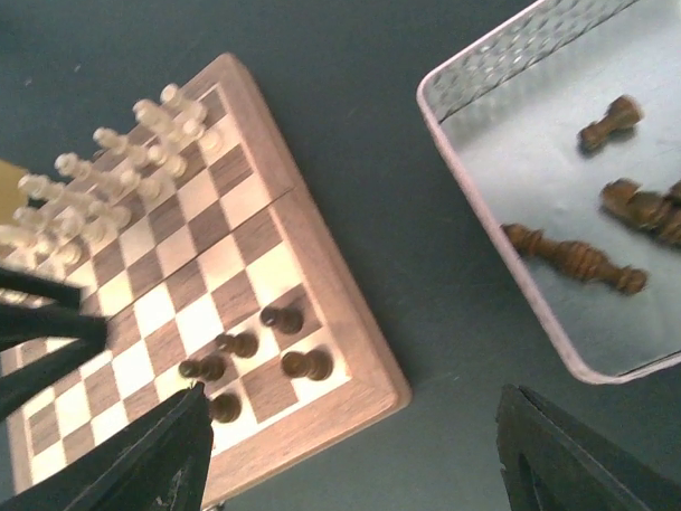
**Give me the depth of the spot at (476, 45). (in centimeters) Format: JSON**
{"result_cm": 22.2}

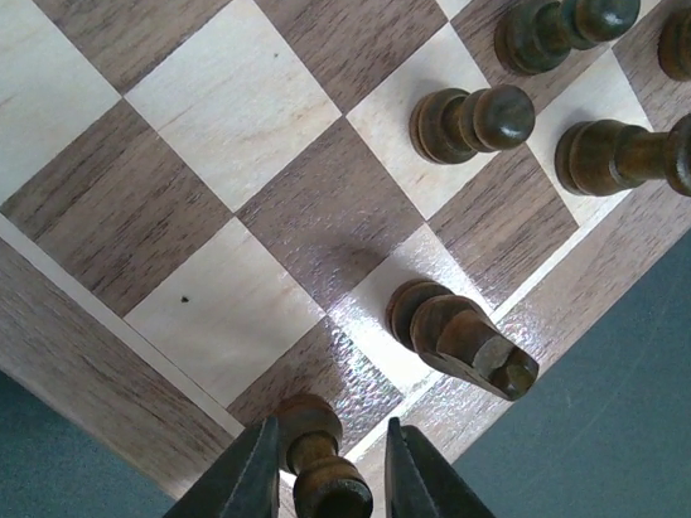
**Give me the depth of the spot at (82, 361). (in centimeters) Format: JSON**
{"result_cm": 9.6}

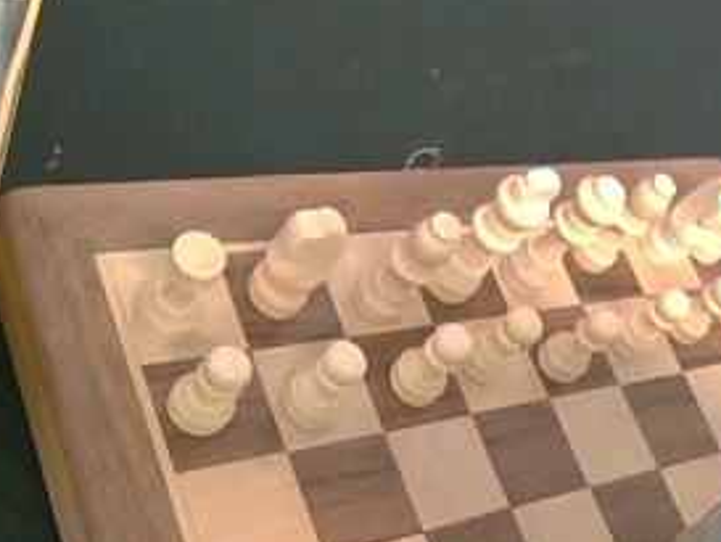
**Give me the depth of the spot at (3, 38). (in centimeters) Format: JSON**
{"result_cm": 31.9}

